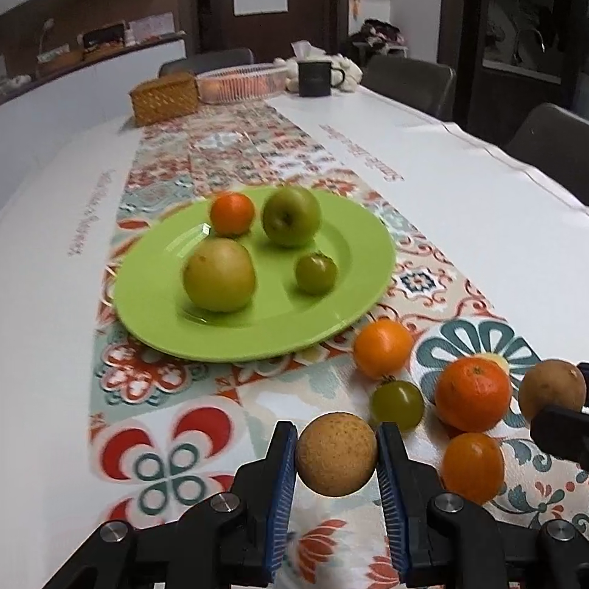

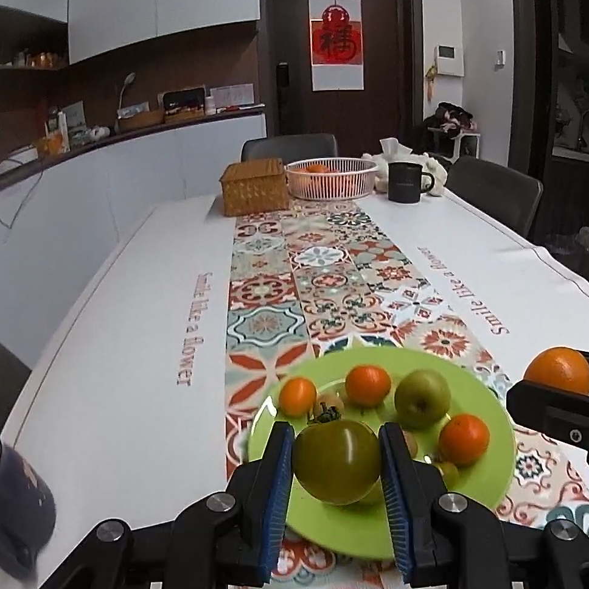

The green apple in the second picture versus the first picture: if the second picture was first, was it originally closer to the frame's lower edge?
yes
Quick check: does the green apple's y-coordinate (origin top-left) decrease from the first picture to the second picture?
no
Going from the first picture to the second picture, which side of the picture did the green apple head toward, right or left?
right
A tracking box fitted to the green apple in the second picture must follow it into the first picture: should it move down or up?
up
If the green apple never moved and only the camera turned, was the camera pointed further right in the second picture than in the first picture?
no
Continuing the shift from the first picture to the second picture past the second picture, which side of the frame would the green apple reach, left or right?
right
